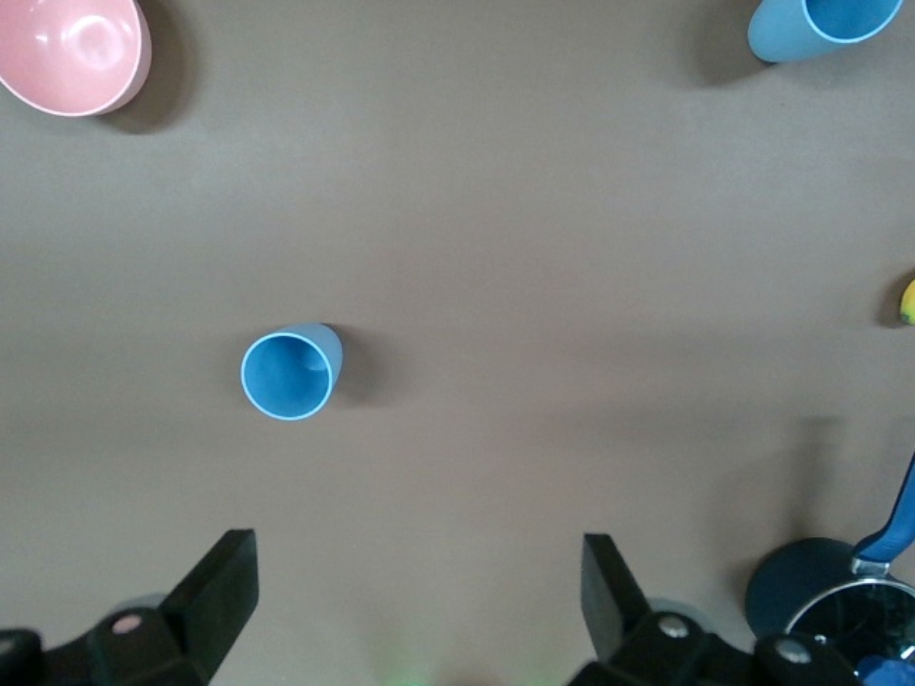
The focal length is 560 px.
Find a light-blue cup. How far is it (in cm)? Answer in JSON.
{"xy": [290, 368], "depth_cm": 55.4}
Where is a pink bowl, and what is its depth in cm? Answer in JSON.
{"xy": [75, 56], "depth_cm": 50.0}
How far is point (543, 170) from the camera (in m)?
0.537
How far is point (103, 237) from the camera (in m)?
0.549
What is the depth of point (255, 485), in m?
0.613
